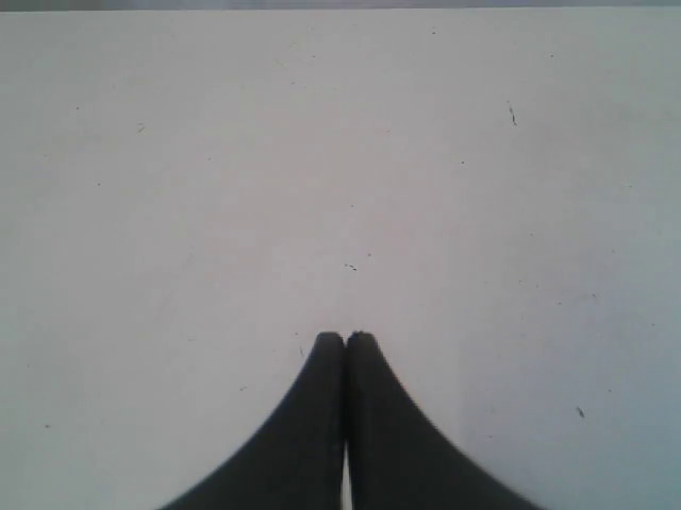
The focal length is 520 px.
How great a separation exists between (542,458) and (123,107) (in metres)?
0.374

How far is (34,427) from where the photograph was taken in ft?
0.742

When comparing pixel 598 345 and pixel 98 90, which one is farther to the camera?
pixel 98 90

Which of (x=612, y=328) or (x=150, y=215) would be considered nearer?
(x=612, y=328)

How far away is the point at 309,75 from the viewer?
453 mm

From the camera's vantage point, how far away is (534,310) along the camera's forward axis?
0.880 feet

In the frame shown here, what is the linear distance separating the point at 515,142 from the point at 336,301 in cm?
19.4

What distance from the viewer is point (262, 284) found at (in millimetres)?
284

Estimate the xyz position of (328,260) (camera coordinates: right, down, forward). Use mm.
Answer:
(-6, 17, 295)

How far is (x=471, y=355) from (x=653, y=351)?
0.281 ft

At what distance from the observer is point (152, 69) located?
1.518 feet

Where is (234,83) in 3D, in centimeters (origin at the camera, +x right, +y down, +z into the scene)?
(-8.8, -12.5, 44.4)

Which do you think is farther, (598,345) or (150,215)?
(150,215)

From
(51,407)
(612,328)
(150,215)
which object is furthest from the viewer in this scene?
(150,215)

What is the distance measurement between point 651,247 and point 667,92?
0.195m

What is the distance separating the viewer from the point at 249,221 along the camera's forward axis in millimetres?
320

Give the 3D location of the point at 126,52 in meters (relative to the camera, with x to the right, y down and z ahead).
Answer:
(-0.195, -0.165, 0.486)

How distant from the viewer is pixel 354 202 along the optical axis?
0.332 m

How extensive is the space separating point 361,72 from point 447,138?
0.390 feet

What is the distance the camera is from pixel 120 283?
0.939ft

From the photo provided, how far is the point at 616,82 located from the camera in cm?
44.0

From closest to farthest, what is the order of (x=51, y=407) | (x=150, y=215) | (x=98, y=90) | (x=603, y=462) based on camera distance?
(x=603, y=462) → (x=51, y=407) → (x=150, y=215) → (x=98, y=90)

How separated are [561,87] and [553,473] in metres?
0.327
